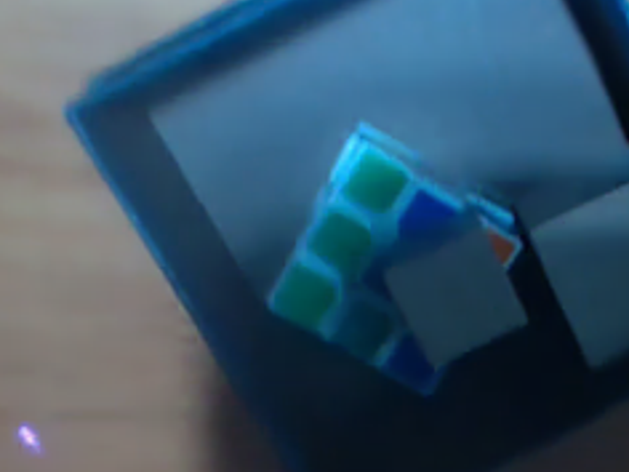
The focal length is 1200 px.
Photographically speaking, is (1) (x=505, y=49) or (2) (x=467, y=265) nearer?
(2) (x=467, y=265)

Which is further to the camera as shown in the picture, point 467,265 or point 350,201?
point 350,201

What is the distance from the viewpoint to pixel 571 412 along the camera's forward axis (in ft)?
1.198

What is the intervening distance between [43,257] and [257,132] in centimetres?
8.3

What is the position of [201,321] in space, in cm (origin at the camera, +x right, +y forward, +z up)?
(-3.0, 34.1, -2.3)

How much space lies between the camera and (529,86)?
39.3 centimetres

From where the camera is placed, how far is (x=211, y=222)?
412mm

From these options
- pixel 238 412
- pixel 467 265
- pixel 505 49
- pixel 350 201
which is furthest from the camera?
pixel 238 412

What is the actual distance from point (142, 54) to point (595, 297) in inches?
6.45

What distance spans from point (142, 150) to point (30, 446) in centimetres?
11.7

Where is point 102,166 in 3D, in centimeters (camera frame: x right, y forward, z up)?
(-5.5, 33.5, 1.8)

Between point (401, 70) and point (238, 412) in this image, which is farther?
point (238, 412)

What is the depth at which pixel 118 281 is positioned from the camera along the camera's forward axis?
16.68 inches

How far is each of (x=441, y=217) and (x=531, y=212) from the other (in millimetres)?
39

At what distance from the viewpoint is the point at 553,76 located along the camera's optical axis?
15.41 inches

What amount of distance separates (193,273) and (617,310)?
4.97 inches

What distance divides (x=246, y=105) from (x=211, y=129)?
0.045ft

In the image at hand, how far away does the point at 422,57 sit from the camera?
0.395m

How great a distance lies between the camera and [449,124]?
39.8 cm

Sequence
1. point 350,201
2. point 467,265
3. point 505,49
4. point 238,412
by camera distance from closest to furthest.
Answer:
point 467,265 < point 350,201 < point 505,49 < point 238,412

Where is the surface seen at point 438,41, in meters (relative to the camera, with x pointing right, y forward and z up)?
(0.040, 0.393, 0.063)

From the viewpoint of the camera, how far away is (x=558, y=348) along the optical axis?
408 millimetres

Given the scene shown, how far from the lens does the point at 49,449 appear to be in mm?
438
